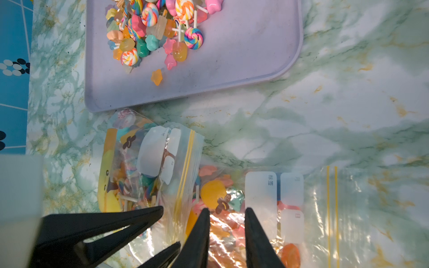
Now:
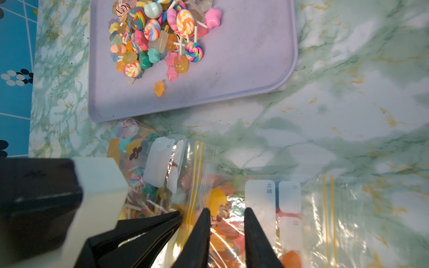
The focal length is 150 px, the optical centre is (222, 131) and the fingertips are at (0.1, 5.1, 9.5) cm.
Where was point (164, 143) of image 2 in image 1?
[159, 132]
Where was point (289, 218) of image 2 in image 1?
[291, 211]
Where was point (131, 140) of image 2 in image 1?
[128, 130]
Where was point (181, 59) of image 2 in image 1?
[180, 46]
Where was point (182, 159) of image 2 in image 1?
[178, 148]
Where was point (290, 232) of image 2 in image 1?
[292, 225]
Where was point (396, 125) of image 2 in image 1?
[406, 115]
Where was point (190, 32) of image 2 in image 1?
[189, 18]
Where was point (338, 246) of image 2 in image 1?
[341, 239]
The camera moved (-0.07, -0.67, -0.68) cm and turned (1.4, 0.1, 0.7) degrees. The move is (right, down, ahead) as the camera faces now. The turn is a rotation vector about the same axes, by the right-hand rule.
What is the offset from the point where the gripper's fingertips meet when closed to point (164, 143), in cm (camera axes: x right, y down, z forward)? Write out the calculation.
In image 1: (159, 132)
Lens distortion: small
Without the rotation = (159, 132) rotated by (-1.4, -0.1, -0.7) degrees = (159, 136)
Disparity in y = 136 − 143 = -7 px, too small to triangulate
Depth by eye ≈ 18.3 cm
Right of the camera = (x − centre x) × depth / focal length = (164 − 222) × 18.3 / 150 = -7.1 cm
Down from the camera = (y − centre y) × depth / focal length = (143 − 131) × 18.3 / 150 = 1.5 cm
From the fingertips = (right, down, depth) − fingertips = (-7.1, 1.5, 18.3) − (0.1, 5.1, 9.5) = (-7.2, -3.6, 8.8) cm
Between the fingers? no
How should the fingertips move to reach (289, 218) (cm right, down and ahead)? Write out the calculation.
In image 1: (291, 211)
Lens distortion: small
Without the rotation = (291, 211) rotated by (-1.4, -0.1, -0.7) degrees = (293, 215)
Disparity in x = 293 − 289 = 4 px, too small to triangulate
Depth by eye ≈ 13.8 cm
Right of the camera ≈ 6.2 cm
Down from the camera ≈ 7.5 cm
From the fingertips = (right, down, depth) − fingertips = (6.2, 7.5, 13.8) − (0.1, 5.1, 9.5) = (6.1, 2.4, 4.3) cm
Between the fingers? no
